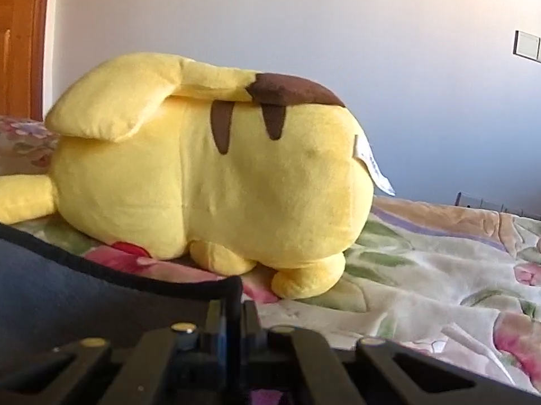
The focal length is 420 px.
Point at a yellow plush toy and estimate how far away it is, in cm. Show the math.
Pixel: (229, 167)
Endpoints: (152, 255), (204, 63)
Apparent size = sqrt((204 - 152)^2 + (255 - 63)^2) = 199 px
Real size ≈ 21.8 cm
Distance = focal length * real size / apparent size = 420 * 21.8 / 199 = 46.0 cm
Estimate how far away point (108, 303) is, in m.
0.174
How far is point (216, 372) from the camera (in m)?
0.090
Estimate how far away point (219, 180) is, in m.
0.424
